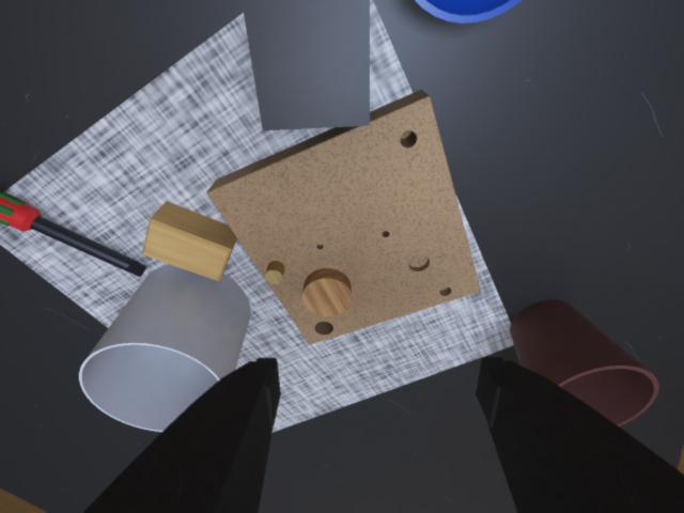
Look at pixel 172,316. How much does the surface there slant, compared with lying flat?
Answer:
90°.
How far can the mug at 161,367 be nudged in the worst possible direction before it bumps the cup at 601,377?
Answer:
208mm.
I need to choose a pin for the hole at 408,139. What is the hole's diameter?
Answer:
9mm.
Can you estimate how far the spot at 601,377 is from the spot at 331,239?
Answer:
236mm.
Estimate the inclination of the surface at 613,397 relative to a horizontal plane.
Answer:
81°.
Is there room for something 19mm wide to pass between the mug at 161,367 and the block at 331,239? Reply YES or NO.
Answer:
YES.
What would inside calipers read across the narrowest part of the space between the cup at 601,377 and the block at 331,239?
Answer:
58mm.
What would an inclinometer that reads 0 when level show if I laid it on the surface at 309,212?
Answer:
0°.
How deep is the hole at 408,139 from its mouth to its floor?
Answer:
19mm.
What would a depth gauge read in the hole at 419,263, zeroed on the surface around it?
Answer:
5mm.
